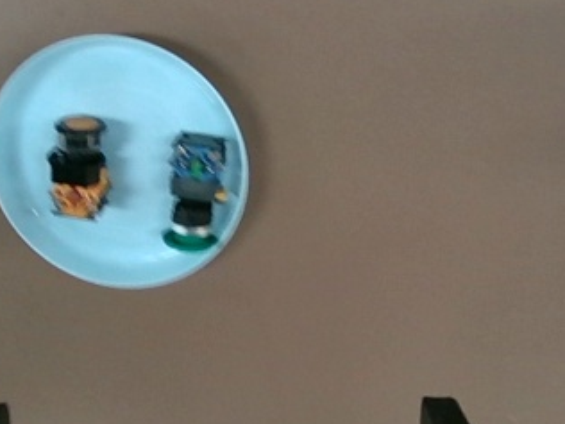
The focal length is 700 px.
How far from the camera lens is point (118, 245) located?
1.700ft

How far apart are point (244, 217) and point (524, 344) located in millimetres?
232

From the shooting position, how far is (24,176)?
501 mm

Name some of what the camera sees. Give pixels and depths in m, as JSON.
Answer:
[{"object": "blue plate", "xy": [117, 83], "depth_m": 0.471}, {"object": "orange switch", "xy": [77, 176], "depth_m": 0.469}]

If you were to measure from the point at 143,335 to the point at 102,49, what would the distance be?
0.228 meters

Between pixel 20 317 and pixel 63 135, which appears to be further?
pixel 20 317

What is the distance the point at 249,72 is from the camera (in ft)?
1.527

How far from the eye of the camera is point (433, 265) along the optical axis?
1.682ft

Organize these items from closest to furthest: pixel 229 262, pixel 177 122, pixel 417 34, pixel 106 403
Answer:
1. pixel 417 34
2. pixel 177 122
3. pixel 229 262
4. pixel 106 403

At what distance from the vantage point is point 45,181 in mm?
503

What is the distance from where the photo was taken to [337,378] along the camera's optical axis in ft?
1.826

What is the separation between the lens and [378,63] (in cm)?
45.7

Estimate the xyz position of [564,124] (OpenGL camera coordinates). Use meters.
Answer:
(0.188, 0.059, -0.465)

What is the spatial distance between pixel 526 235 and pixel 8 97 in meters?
0.375

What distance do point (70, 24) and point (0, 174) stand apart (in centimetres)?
12.0

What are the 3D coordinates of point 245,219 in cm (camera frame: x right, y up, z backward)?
(-2.7, -0.4, -50.8)

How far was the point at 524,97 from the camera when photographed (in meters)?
0.460

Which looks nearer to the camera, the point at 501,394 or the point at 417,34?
the point at 417,34
